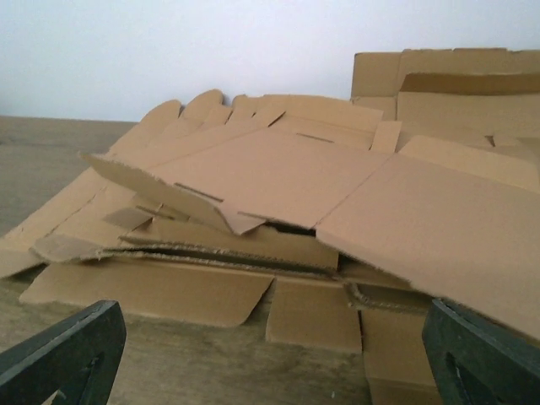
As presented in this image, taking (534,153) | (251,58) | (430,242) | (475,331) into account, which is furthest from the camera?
(251,58)

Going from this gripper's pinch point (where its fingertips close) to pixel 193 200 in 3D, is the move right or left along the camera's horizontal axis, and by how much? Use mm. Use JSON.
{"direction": "left", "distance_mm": 42}

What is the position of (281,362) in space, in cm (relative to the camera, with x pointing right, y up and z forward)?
(0.8, -9.4, 19.2)

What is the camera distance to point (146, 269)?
0.241m

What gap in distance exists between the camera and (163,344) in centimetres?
20.4

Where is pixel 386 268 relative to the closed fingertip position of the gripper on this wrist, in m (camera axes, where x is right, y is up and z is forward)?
(0.056, 0.002, 0.064)

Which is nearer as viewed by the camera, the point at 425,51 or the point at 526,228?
the point at 526,228

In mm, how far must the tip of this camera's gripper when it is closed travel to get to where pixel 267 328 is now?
111

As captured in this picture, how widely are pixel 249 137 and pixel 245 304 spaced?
21.3 cm

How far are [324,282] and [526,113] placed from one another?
35.8 cm

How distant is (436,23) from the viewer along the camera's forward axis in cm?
39.3

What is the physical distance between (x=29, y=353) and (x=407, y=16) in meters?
0.469

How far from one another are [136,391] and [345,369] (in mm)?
118

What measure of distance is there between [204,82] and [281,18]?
0.465 ft

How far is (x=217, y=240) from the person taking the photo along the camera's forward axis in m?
0.214

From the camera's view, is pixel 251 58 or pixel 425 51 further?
pixel 251 58

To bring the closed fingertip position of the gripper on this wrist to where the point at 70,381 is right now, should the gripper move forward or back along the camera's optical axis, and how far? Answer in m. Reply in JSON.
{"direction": "back", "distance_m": 0.020}

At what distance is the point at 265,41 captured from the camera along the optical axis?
17.28 inches

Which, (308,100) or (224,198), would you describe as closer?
(224,198)

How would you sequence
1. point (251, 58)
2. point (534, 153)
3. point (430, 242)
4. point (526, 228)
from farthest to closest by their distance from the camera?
point (251, 58), point (534, 153), point (526, 228), point (430, 242)

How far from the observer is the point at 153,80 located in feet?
1.628

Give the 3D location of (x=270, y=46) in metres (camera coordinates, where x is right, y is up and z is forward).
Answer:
(0.003, 0.210, 0.441)

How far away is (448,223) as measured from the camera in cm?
22.2

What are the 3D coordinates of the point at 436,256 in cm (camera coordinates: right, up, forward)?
(9.5, -3.0, 18.4)

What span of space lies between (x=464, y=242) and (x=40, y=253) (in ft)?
0.903

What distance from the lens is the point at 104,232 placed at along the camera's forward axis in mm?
276

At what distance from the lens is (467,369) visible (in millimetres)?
74
